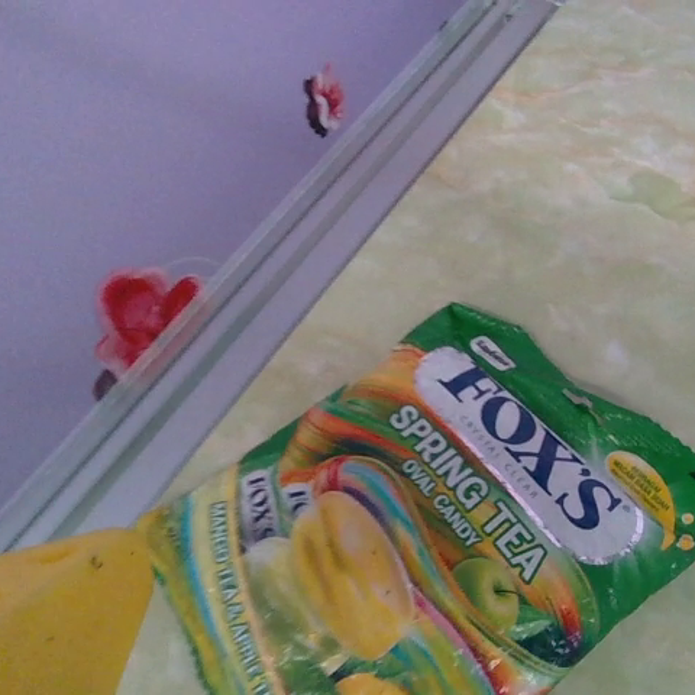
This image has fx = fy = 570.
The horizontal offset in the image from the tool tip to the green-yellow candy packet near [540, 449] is 38 millimeters right.
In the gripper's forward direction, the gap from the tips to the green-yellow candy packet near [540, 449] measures 88 millimeters.
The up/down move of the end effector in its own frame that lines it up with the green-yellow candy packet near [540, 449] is 56 millimeters down.
